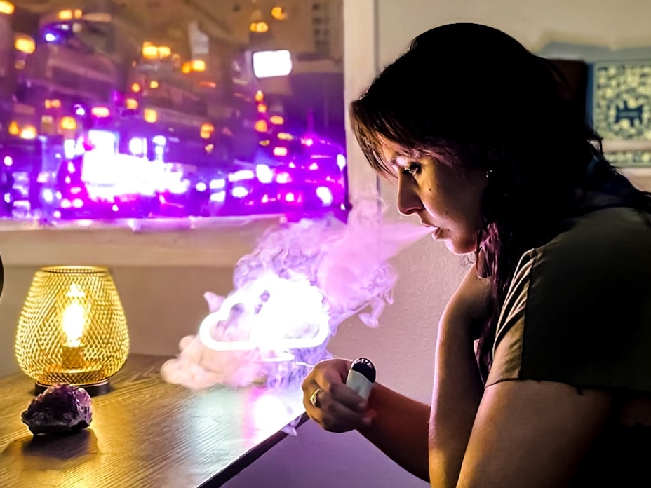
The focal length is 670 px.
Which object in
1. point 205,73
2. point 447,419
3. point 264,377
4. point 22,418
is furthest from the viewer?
point 205,73

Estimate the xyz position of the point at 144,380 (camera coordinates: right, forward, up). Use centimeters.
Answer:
(-38, 141, -29)

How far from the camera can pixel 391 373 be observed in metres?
1.51

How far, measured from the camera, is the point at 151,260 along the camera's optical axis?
65.3 inches

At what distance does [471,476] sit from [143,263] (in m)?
1.16

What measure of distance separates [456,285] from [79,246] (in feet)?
3.08

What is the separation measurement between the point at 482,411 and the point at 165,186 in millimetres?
1125

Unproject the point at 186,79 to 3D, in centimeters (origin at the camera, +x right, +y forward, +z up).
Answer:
(-34, 163, 40)

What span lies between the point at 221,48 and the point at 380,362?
0.83 meters

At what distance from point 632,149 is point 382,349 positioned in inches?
26.3

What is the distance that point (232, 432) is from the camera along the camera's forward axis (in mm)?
1075

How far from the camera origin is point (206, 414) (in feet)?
3.86

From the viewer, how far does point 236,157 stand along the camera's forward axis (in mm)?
1588

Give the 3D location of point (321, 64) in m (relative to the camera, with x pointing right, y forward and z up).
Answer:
(-0.01, 1.52, 0.41)

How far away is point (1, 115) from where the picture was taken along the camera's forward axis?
1770mm

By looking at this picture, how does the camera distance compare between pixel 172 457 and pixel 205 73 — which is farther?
pixel 205 73

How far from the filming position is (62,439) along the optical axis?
104cm

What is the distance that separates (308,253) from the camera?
4.89 feet

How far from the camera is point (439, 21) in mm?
1453

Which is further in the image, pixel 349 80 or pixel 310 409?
pixel 349 80

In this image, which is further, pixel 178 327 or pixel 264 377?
pixel 178 327

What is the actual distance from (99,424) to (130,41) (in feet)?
3.22

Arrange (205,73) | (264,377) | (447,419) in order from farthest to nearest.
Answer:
(205,73), (264,377), (447,419)
